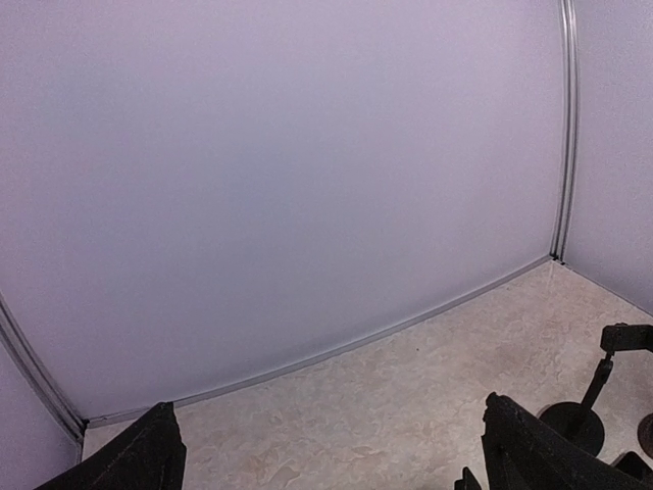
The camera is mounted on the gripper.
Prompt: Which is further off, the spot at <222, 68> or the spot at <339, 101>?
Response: the spot at <339, 101>

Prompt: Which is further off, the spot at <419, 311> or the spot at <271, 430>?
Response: the spot at <419, 311>

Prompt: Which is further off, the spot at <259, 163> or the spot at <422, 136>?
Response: the spot at <422, 136>

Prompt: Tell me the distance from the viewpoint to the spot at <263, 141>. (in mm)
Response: around 479 millimetres

